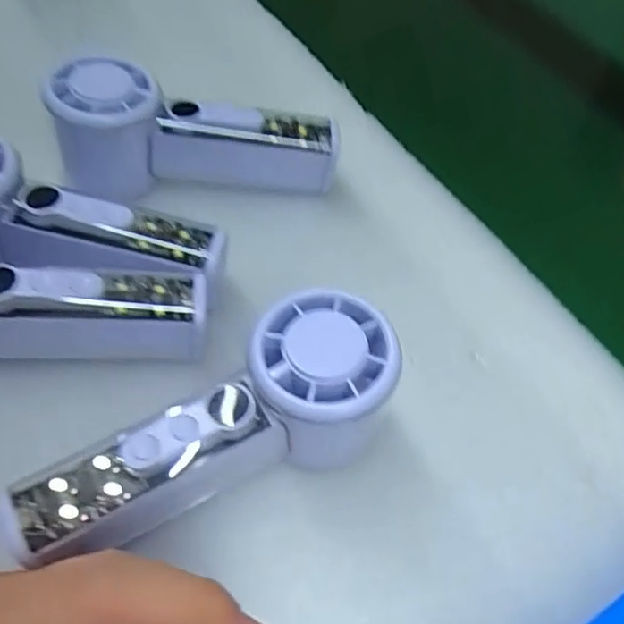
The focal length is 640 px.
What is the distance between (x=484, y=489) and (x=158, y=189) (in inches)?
9.37

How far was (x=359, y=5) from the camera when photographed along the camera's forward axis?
55.2 centimetres

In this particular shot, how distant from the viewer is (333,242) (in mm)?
406

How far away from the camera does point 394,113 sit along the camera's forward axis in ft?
3.168

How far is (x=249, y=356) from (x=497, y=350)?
14.6cm

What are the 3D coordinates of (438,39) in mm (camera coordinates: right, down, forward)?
(149, -320, 747)

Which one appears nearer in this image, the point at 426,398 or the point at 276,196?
the point at 426,398

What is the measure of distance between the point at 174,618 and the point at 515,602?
0.146 metres

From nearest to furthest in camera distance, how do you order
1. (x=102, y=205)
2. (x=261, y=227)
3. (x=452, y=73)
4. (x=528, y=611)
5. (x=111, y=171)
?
(x=528, y=611)
(x=102, y=205)
(x=111, y=171)
(x=261, y=227)
(x=452, y=73)

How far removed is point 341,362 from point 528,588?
12.2cm

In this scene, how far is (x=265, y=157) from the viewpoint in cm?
35.1

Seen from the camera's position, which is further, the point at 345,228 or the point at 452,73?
the point at 452,73

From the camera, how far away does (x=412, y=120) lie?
1008mm

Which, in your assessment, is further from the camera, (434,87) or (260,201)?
(434,87)

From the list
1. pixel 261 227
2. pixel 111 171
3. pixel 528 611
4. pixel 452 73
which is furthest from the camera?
pixel 452 73

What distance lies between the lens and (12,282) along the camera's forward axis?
0.860ft

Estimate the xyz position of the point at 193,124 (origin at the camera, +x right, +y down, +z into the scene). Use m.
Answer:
(-0.063, -0.099, 0.336)

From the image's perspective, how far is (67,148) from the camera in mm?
345

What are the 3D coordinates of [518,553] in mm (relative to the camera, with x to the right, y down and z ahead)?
(85, 100, 263)

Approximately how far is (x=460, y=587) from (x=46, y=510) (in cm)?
15.9

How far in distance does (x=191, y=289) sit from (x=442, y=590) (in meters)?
0.161

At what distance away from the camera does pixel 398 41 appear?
2.317 feet

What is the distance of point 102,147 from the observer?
328 millimetres
